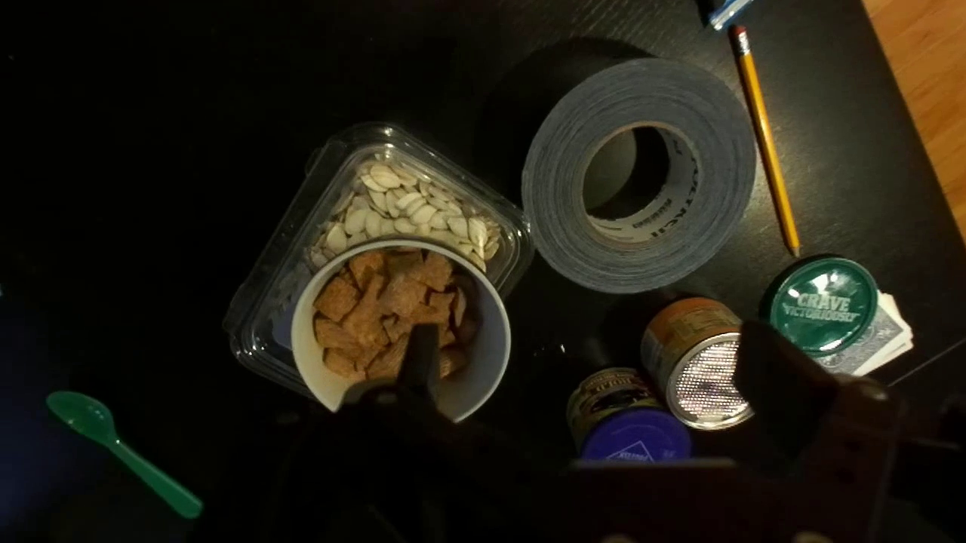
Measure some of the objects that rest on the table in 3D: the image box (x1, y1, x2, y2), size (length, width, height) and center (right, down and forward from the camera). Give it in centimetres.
- gray duct tape roll: [521, 59, 755, 293], [15.0, 14.9, 5.1], [9.9, -6.5, 38.0] cm

